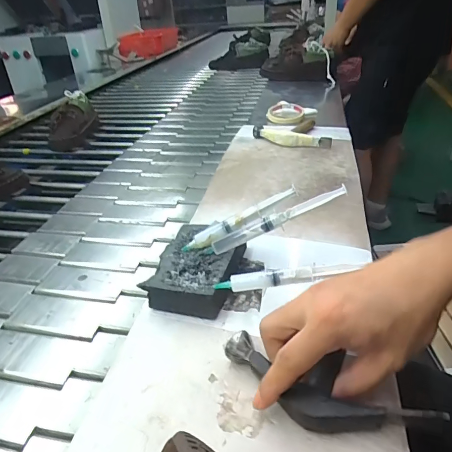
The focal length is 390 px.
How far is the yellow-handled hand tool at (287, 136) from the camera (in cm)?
83.2
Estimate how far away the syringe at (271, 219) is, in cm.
43.2
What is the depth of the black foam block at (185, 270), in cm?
44.6
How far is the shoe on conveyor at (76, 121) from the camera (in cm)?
112.6
